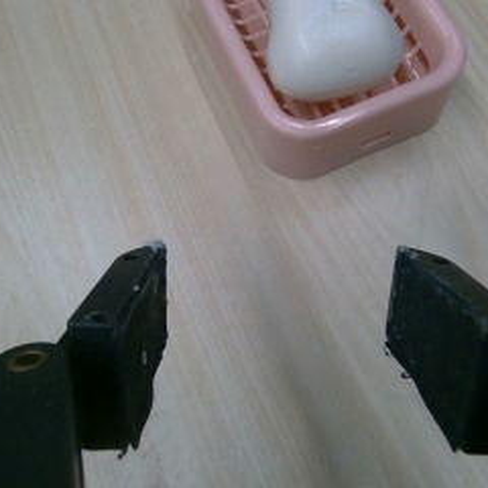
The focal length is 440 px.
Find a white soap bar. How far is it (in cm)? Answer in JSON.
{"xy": [336, 43], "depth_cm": 15.8}
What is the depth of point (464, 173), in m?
0.187
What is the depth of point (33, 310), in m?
0.188
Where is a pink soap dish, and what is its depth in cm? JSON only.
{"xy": [312, 137], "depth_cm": 16.3}
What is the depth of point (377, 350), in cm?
17.0
